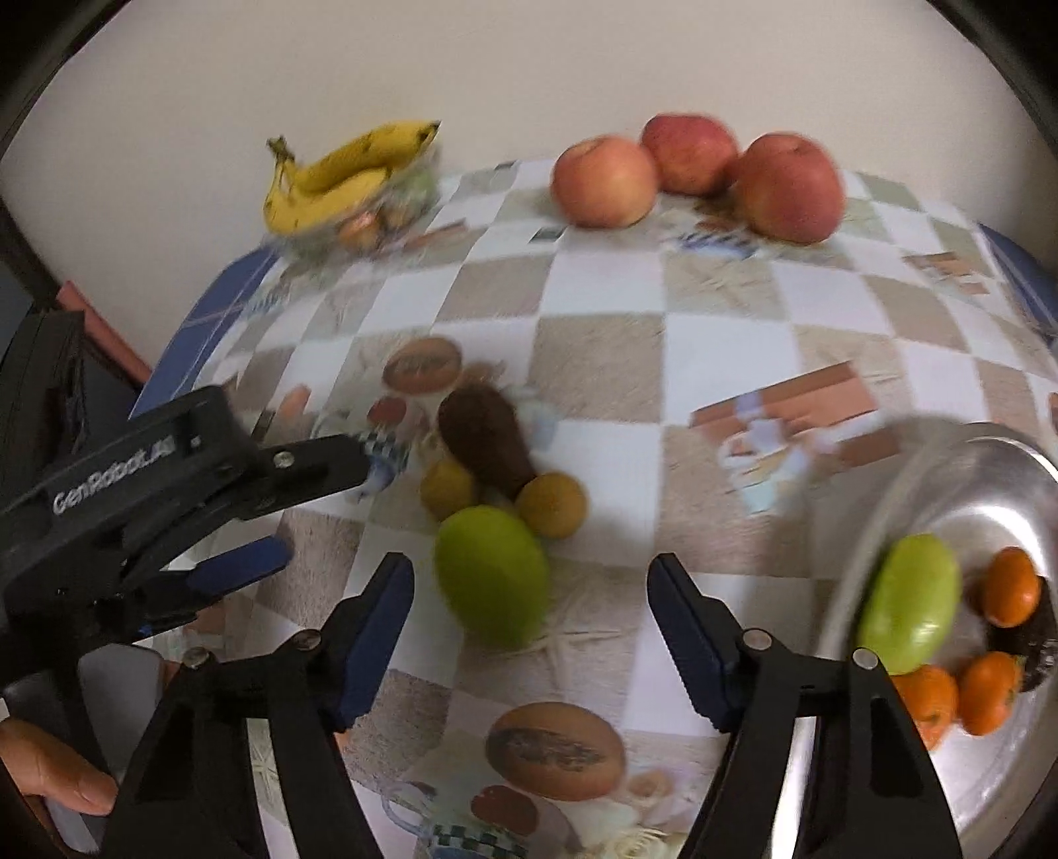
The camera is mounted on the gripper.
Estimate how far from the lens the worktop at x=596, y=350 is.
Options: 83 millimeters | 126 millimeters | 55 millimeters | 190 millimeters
190 millimeters
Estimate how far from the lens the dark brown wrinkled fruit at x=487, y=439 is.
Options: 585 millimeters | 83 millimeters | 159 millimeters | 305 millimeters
159 millimeters
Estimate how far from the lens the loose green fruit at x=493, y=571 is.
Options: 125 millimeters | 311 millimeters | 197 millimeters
125 millimeters
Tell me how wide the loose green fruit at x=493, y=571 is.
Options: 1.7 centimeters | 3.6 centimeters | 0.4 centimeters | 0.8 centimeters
3.6 centimeters
